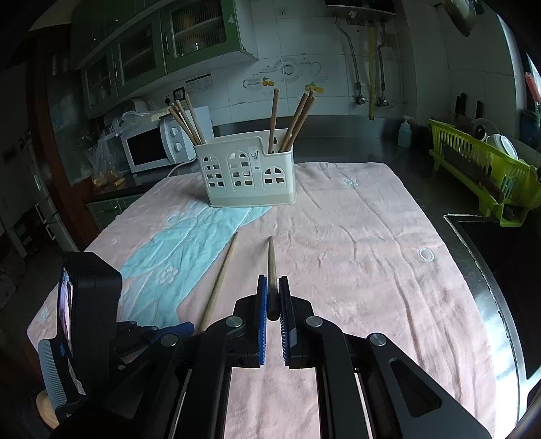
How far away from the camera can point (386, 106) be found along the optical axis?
2.786 feet

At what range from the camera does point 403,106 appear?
31.96 inches

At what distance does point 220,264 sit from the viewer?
303 millimetres

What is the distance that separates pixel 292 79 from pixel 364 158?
61.9 cm

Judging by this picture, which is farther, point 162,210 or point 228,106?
point 228,106

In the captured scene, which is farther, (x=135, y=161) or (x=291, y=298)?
(x=135, y=161)

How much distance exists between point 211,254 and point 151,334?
172 mm

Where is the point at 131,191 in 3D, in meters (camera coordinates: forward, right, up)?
(0.831, -0.667, 0.185)

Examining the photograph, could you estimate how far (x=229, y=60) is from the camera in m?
0.755

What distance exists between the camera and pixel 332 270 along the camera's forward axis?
0.862 ft

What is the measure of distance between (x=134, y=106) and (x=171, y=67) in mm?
457

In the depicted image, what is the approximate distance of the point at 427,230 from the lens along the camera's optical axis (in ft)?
0.964

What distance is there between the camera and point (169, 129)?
0.787m

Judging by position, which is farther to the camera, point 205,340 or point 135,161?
point 135,161

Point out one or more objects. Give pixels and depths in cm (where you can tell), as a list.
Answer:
- cream utensil holder [249,177]: 39.6 cm
- green dish rack [484,172]

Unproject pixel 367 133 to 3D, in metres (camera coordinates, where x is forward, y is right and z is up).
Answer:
(0.966, 0.536, 0.532)

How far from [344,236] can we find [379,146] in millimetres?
759

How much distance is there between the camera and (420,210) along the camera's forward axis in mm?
350
